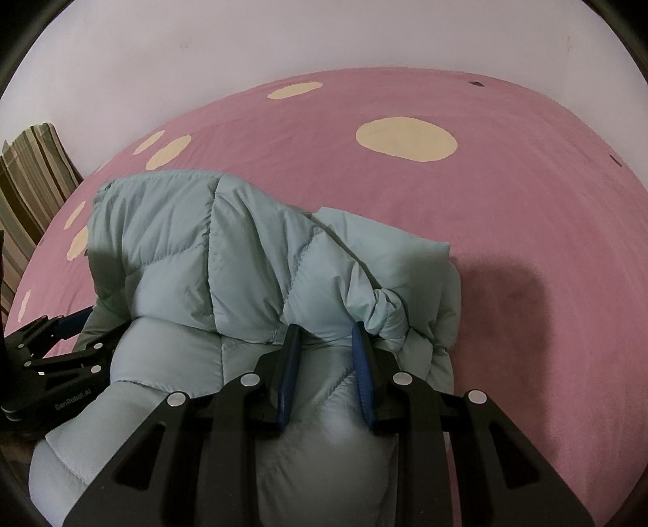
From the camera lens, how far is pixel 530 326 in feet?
0.405

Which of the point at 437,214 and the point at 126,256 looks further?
the point at 437,214

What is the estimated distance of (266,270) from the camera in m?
0.116

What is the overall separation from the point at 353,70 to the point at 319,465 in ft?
2.234

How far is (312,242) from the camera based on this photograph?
0.113 metres

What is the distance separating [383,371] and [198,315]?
0.094 metres

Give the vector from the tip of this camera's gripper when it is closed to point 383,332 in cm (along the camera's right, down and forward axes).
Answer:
(2.3, -1.1, -2.4)

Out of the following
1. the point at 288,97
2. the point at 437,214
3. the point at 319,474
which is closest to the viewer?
the point at 319,474

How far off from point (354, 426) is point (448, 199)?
0.192 metres

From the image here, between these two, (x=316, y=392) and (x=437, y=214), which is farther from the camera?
(x=437, y=214)

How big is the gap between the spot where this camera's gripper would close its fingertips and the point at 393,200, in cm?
13.1

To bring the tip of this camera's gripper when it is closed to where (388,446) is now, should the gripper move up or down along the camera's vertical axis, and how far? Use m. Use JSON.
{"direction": "down", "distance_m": 0.028}

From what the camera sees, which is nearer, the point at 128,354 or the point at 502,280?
the point at 128,354

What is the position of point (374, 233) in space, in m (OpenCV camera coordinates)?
(0.021, -0.018, 0.112)

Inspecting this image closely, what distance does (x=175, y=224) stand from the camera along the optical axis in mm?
123

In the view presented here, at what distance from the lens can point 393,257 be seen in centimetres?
10.7

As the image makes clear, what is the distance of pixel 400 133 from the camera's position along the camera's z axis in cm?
26.7

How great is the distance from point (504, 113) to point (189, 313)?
1.797ft

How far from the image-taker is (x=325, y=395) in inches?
3.59

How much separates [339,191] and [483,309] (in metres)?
0.153

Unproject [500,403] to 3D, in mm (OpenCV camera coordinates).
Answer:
(97, 74, 103)

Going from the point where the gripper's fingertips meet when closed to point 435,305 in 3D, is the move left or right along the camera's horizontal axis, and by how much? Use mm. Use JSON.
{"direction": "right", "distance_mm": 50}

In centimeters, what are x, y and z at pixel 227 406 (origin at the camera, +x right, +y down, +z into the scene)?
(-3.0, 4.0, 6.3)

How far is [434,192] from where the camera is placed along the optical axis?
0.201 metres

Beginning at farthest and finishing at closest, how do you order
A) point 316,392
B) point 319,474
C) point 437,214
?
point 437,214 → point 316,392 → point 319,474

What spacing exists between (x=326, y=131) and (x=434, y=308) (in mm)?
271

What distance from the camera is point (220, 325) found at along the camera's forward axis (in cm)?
11.6
